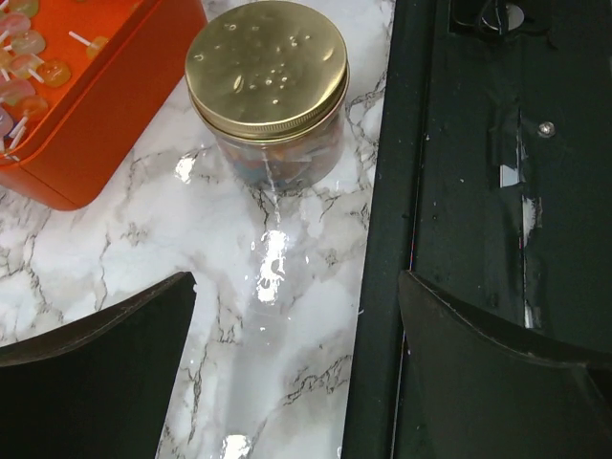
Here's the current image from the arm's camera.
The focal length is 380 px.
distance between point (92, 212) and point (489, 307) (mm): 246
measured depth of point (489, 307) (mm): 203
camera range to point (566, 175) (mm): 229
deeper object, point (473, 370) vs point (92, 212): point (92, 212)
